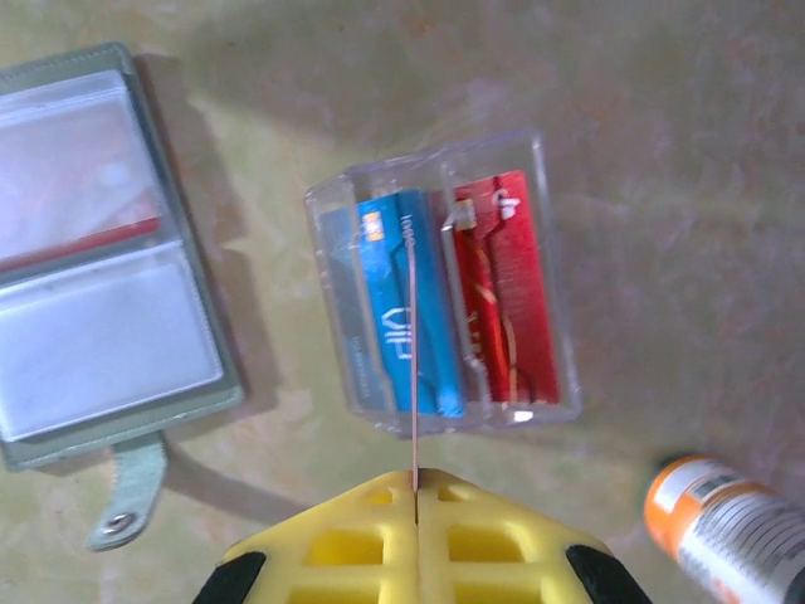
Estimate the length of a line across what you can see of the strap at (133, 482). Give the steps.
Physical size ~ 4.9 cm
Edge pixels: (116, 546), (146, 434)
Size in pixels = sqrt((146 - 116)**2 + (546 - 434)**2) = 116 px
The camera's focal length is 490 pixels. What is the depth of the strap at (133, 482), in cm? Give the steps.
Distance = focal length * physical size / size in pixels = 490 * 4.9 / 116 = 20.7 cm
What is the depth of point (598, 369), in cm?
24.2
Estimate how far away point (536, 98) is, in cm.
22.6
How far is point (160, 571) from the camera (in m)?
0.225
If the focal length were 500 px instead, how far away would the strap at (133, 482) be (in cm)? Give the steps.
Distance = focal length * physical size / size in pixels = 500 * 4.9 / 116 = 21.1 cm
